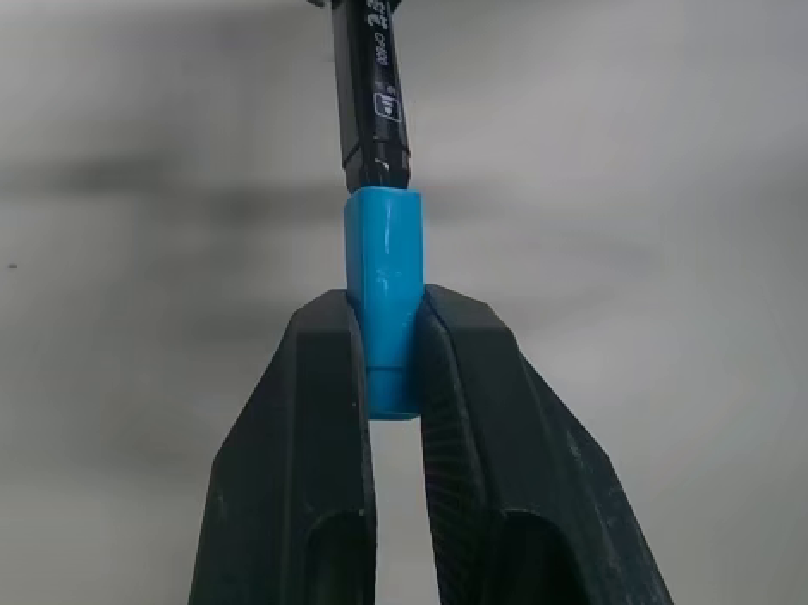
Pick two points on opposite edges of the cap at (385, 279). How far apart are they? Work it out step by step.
Physical size ~ 3.3 cm
Opposite edges: (385, 188), (385, 418)
Size in the image = 418 - 188 = 230 px
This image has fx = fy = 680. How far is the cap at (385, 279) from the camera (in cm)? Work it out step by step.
Distance = focal length * physical size / size in the image = 680 * 3.3 / 230 = 9.8 cm
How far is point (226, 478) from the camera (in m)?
0.066
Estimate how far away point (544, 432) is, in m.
0.067
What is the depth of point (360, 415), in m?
0.068
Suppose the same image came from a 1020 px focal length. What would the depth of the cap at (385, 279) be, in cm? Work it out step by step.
Distance = focal length * physical size / size in the image = 1020 * 3.3 / 230 = 14.6 cm
